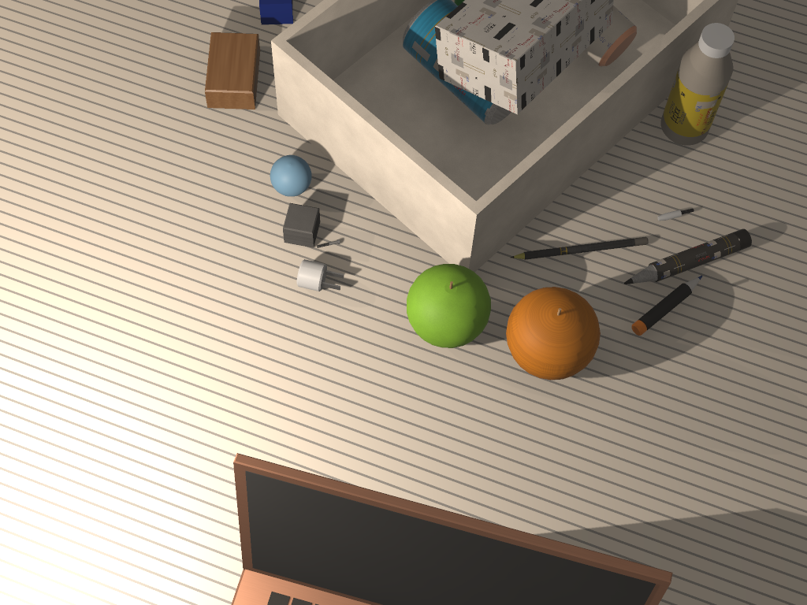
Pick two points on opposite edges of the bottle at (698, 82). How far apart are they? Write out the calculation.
Actual size ≈ 4.8 cm
Edges: (676, 74), (724, 92)
Apparent size = √((724 − 676)² + (92 − 74)²) = 51 px
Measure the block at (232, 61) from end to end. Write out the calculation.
Actual size ≈ 7.8 cm
Edges: (229, 108), (235, 33)
Apparent size = √((235 − 229)² + (108 − 33)²) = 75 px
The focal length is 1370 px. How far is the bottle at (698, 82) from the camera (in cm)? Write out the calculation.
Distance from the camera = focal length × actual size / apparent size = 1370 × 4.8 / 51 = 128.9 cm
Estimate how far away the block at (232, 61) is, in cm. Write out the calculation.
Distance from the camera = focal length × actual size / apparent size = 1370 × 7.8 / 75 = 142.5 cm
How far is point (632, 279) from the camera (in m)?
1.28
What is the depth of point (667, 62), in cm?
131.2
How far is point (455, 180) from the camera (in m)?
1.34
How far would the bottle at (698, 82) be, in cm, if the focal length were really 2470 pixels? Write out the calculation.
Distance from the camera = focal length × actual size / apparent size = 2470 × 4.8 / 51 = 232.5 cm
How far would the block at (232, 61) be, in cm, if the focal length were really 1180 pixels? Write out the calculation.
Distance from the camera = focal length × actual size / apparent size = 1180 × 7.8 / 75 = 122.7 cm
